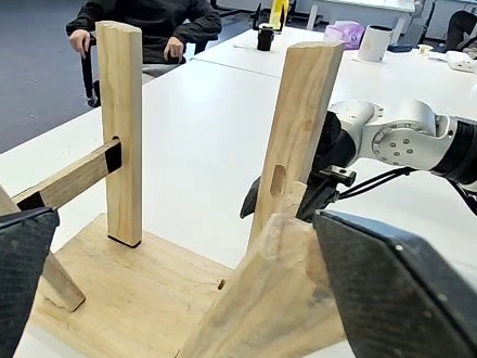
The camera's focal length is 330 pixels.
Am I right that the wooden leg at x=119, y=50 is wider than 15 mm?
Yes
